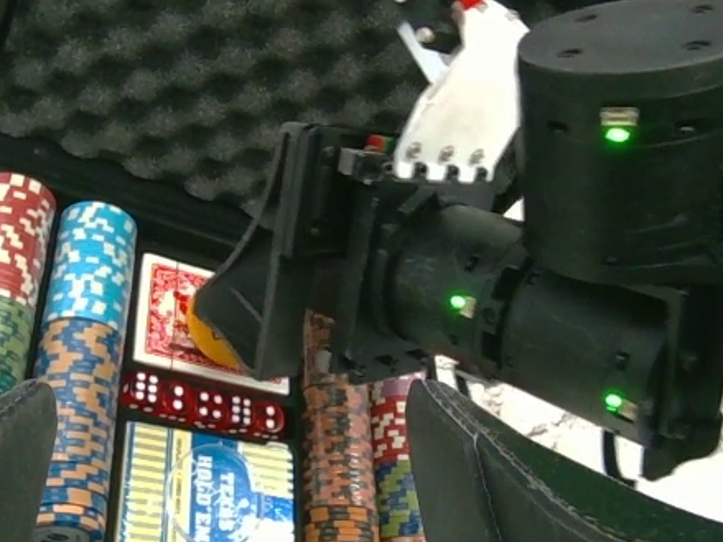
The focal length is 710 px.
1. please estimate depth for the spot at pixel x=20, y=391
Approximately 123mm
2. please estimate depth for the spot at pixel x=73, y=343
Approximately 304mm
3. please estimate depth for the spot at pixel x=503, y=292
Approximately 240mm
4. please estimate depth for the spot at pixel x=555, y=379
Approximately 227mm
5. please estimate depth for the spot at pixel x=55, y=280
Approximately 325mm
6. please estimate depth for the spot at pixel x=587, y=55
Approximately 183mm
